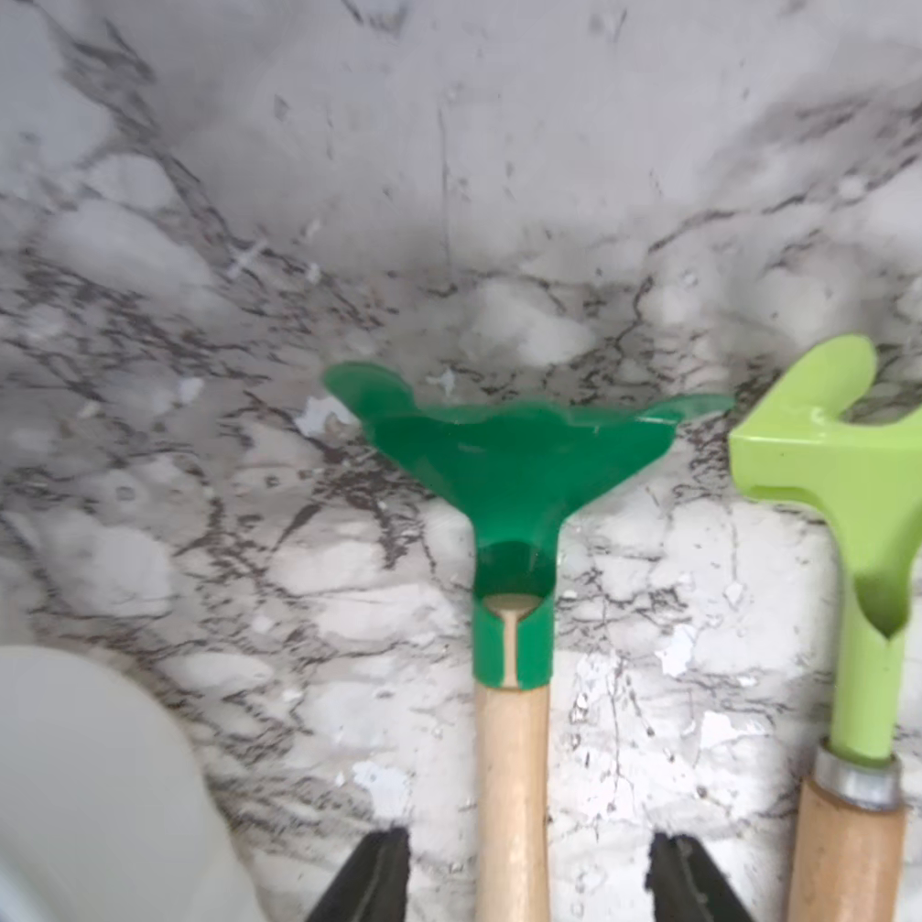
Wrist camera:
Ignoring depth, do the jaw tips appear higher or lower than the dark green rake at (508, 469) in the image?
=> lower
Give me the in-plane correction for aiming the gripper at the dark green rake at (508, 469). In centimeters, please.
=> left 0.3 centimetres / up 3.6 centimetres
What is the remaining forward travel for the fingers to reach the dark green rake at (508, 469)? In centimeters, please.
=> 6.0 centimetres
